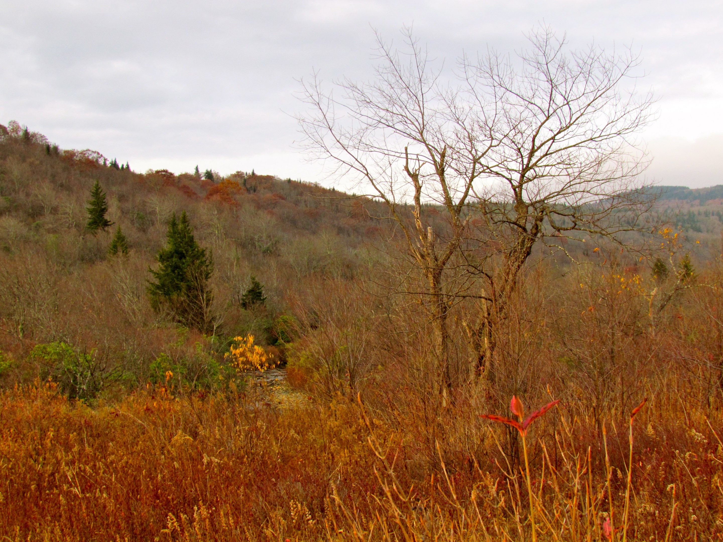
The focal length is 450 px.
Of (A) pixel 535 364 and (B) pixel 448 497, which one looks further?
(A) pixel 535 364

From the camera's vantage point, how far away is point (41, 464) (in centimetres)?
516

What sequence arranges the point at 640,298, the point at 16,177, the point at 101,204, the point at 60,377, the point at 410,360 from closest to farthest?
the point at 410,360
the point at 60,377
the point at 640,298
the point at 101,204
the point at 16,177

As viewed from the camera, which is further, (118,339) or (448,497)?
(118,339)

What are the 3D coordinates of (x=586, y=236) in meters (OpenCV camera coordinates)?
(4.13, -0.64, 8.22)

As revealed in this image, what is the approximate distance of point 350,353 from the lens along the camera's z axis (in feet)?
40.4

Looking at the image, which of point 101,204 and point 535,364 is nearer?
point 535,364

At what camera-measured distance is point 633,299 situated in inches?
402

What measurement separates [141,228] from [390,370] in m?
48.4

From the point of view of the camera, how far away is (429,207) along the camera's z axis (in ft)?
30.5

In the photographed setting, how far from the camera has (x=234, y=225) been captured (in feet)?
187

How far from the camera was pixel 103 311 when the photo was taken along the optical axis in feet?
56.9

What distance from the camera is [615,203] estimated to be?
776 cm

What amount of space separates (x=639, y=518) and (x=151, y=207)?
198 ft

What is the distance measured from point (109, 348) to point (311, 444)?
8867 mm

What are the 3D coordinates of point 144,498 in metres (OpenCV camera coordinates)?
(-1.97, 2.07, 4.05)

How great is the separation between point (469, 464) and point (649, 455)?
5.46ft

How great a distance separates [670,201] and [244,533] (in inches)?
396

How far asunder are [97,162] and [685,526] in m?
89.6

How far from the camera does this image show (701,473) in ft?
11.9

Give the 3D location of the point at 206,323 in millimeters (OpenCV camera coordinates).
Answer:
(-7433, 2510, 21422)

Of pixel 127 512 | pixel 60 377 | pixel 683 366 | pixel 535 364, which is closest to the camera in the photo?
pixel 127 512

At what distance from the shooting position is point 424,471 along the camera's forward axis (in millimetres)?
4578
